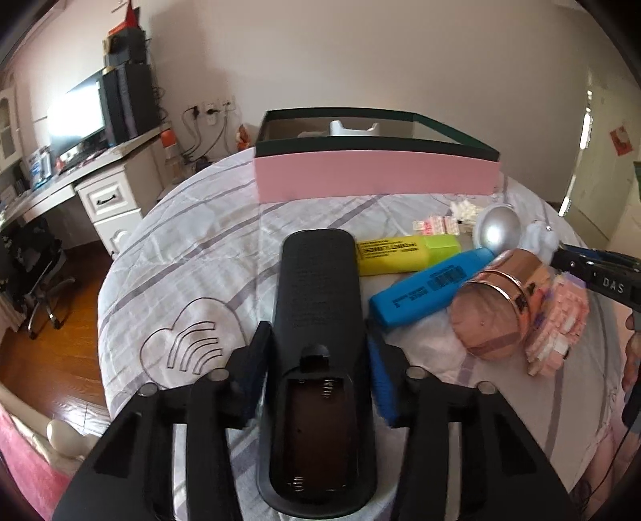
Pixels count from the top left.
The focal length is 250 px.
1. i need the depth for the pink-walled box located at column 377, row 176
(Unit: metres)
About 0.219 m
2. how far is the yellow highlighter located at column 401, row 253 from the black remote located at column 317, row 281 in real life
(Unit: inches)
About 2.4 in
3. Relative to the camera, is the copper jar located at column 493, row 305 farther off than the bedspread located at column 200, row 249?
No
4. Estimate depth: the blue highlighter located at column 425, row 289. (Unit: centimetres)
About 12.3 cm
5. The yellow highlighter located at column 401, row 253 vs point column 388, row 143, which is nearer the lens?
The yellow highlighter located at column 401, row 253
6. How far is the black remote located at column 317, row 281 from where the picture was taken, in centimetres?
About 12.0 cm
